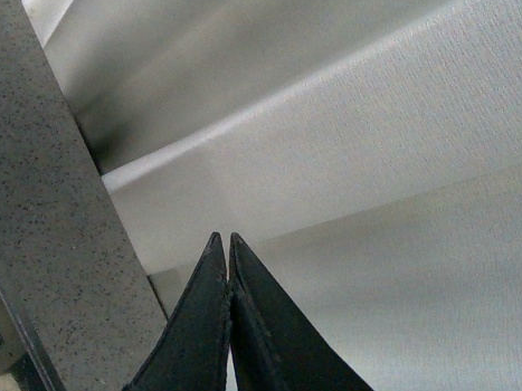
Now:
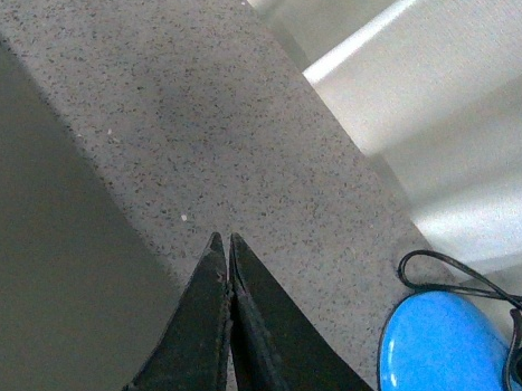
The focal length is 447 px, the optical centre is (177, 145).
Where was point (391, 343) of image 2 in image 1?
out of view
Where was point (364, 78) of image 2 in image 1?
[150, 202]
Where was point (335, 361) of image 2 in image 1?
on the gripper
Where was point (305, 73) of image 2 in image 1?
[105, 177]
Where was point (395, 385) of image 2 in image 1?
out of view
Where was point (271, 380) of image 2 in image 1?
on the gripper
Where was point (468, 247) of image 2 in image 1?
hidden
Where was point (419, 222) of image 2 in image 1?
hidden
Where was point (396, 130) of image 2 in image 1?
[174, 257]
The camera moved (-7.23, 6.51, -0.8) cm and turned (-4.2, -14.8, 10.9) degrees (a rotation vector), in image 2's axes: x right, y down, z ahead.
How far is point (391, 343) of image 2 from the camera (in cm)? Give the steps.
Same point in image 1: out of view, so can't triangulate
Depth ≈ 30.5 cm
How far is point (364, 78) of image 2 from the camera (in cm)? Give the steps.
Same point in image 1: (150, 202)
Lens distortion: small
Without the rotation = (150, 202) rotated by (4.2, 14.8, -10.9) degrees = (274, 163)
Shift in x = 274 - 364 = -90 px
Pixels from centre = 274 - 177 = 97 px
Depth = (focal length × move right - pixels from centre × move ahead) / shift = (447 × (-7.23) - 97 × (-0.8)) / (-90) = (-3231.81 - (-77.6)) / (-90) = -3154.21 / (-90) = 35.0 cm
